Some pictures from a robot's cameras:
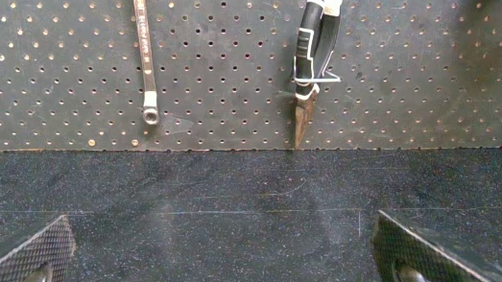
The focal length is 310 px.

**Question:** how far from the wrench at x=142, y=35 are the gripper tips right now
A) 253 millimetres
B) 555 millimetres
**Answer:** A)

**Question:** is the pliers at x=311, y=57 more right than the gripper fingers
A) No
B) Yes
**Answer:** B)

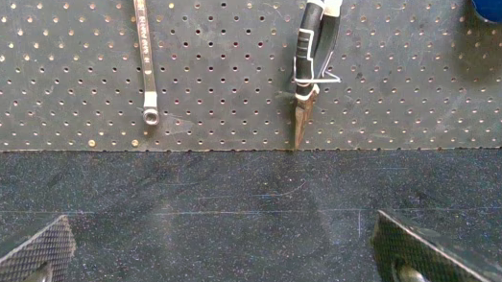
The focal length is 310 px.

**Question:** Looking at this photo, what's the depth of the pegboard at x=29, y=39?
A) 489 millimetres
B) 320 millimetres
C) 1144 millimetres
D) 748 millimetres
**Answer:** B)

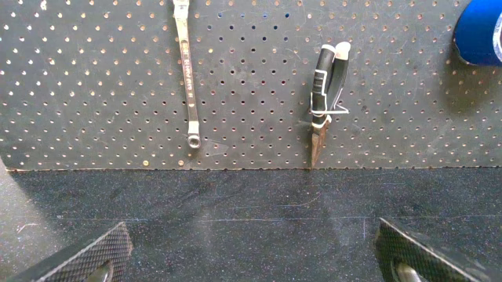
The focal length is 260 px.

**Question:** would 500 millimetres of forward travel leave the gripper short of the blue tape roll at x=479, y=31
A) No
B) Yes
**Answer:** A)

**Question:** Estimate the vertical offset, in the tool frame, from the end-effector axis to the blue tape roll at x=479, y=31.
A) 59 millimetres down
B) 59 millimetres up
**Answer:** B)

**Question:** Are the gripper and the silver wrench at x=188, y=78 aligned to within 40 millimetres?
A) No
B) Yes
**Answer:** A)

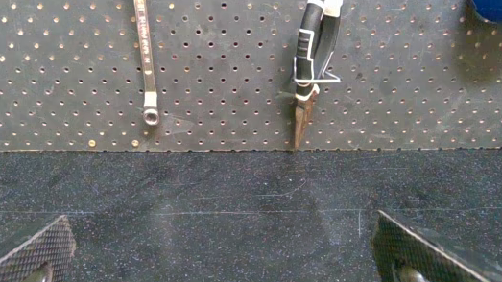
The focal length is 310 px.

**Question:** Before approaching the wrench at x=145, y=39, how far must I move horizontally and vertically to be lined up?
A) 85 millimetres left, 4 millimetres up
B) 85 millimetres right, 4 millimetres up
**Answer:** A)

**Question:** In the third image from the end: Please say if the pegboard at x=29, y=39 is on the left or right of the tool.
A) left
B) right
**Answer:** A)

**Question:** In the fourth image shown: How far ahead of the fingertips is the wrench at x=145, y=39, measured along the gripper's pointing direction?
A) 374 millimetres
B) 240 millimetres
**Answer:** B)

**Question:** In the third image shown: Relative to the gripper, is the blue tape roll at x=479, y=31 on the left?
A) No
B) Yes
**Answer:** A)

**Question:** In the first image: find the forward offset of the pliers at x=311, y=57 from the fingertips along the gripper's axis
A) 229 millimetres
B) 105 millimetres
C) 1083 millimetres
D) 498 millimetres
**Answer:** A)

